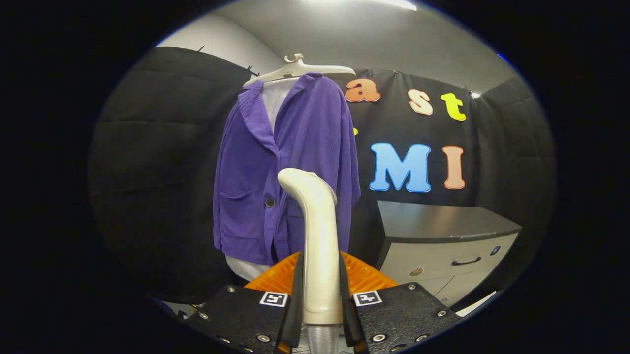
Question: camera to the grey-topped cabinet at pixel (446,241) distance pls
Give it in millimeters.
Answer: roughly 250 mm

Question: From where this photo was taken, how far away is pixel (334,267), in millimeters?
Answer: roughly 106 mm

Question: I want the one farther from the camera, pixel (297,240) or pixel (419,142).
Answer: pixel (419,142)

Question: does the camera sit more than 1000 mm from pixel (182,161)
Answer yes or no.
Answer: no

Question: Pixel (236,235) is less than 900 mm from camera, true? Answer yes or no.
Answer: yes

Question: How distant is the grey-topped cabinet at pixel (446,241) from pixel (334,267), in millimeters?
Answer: roughly 310 mm

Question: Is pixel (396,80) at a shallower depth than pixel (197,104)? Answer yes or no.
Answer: no

